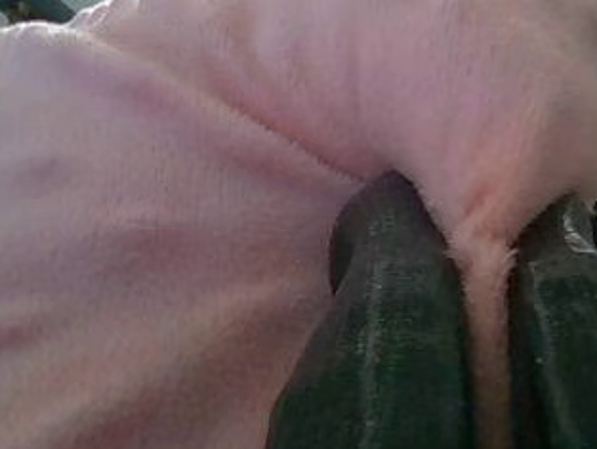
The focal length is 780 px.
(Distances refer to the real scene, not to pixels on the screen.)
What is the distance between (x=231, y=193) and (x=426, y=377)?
0.06m

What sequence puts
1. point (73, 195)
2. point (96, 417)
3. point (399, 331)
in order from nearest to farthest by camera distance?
point (399, 331) → point (96, 417) → point (73, 195)

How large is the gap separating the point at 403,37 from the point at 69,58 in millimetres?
71

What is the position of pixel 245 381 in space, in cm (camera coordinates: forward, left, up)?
(9.6, 0.6, -1.8)

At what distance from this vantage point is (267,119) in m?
0.12

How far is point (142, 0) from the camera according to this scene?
0.15 metres

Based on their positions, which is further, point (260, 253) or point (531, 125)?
point (260, 253)

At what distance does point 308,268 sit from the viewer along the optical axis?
10.5 centimetres

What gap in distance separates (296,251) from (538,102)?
0.04 m

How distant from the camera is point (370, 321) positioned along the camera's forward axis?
2.58 inches

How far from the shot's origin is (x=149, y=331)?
0.10 m

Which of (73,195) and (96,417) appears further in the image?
(73,195)

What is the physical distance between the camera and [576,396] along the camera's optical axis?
2.35 inches

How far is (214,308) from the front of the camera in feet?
0.34

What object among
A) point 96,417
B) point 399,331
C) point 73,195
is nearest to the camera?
point 399,331

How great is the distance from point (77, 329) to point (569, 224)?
62 mm

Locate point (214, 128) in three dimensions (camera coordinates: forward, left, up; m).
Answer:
(0.116, 0.012, 0.014)

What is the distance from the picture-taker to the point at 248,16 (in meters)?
0.13

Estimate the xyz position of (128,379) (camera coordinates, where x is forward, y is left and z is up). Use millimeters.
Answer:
(96, 19, -18)

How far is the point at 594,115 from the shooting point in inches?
3.29

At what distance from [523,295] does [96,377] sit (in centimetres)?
5.3
